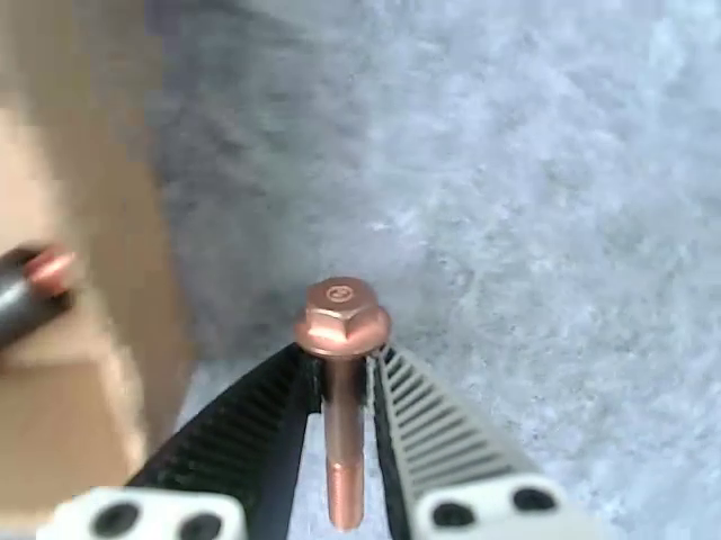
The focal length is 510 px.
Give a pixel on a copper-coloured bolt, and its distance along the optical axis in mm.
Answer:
[341,318], 112 mm

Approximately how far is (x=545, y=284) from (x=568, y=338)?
0.78 inches

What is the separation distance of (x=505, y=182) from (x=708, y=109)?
48 millimetres

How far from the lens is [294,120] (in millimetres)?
111

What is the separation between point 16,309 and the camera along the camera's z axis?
112mm

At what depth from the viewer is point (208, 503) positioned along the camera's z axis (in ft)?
0.239

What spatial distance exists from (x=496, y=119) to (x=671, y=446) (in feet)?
0.412

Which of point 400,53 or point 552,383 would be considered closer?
point 400,53

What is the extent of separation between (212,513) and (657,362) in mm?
132

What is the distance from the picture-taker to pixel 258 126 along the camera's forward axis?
111 millimetres

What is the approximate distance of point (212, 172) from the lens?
0.115 meters

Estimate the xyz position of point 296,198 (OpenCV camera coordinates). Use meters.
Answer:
(-0.015, -0.017, 0.119)

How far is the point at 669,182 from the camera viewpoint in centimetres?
12.3

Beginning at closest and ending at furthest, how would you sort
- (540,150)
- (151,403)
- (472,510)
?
(472,510) < (151,403) < (540,150)

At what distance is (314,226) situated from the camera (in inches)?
4.81

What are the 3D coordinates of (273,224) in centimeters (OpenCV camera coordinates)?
(-2.1, -1.1, 12.1)

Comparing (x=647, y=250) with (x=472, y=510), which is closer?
(x=472, y=510)

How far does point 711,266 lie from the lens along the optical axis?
0.135m

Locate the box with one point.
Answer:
[79,169]
